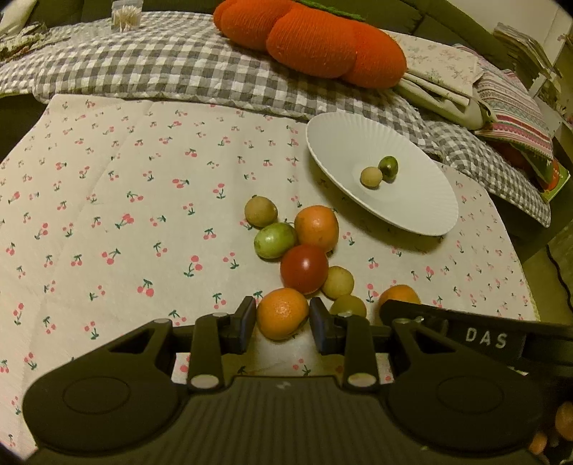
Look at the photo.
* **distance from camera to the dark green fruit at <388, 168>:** 31.3 centimeters.
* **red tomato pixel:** <304, 269>
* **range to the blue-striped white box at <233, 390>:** No blue-striped white box in this image.
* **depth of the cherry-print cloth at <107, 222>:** 19.4 centimeters.
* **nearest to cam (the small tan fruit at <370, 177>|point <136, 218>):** Point <136, 218>.
